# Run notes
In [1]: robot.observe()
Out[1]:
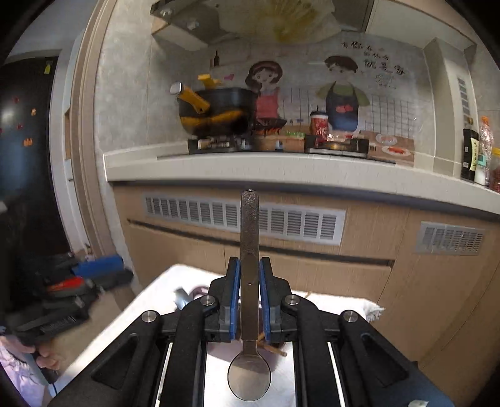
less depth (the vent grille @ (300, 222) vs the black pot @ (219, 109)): the vent grille
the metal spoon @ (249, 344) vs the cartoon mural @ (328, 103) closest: the metal spoon
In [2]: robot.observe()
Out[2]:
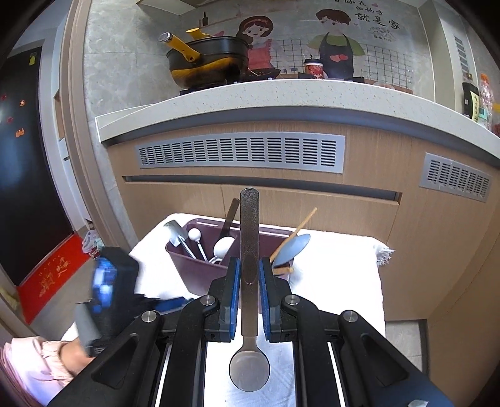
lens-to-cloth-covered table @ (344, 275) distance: 32.1 cm
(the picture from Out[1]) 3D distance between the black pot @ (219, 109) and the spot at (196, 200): 31.2 cm
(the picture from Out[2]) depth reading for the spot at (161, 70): 71.9 cm
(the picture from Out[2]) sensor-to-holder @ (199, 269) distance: 26.1 cm
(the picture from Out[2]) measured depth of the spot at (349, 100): 26.5 cm
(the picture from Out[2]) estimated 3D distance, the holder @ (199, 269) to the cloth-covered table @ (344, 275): 26.0 cm
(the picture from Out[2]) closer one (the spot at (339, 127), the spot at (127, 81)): the spot at (339, 127)
